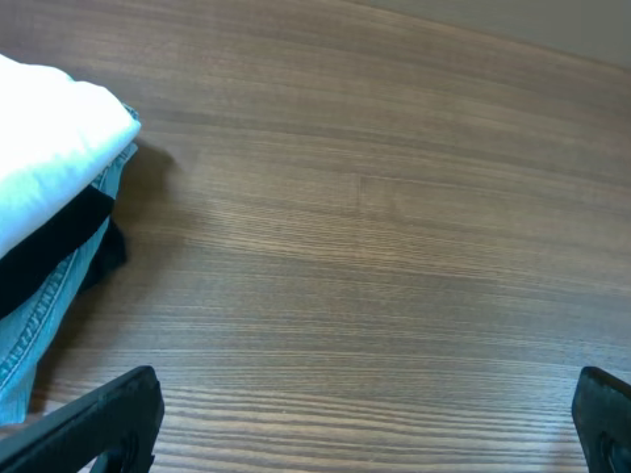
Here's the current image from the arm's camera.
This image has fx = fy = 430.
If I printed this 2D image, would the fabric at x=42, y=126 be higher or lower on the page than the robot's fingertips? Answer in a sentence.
The fabric at x=42, y=126 is higher in the 2D image.
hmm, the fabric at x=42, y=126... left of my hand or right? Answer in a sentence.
Horizontally, the fabric at x=42, y=126 is offset from the gripper to the left.
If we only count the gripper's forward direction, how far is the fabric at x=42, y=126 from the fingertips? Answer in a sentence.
Along the gripper's pointing direction, the fabric at x=42, y=126 lies ahead of the fingertips by 18.4 cm.
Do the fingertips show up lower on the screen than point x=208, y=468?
No.
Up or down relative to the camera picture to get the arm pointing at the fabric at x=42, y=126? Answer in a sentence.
For pointing at the fabric at x=42, y=126, the required shift in the wrist image is up.
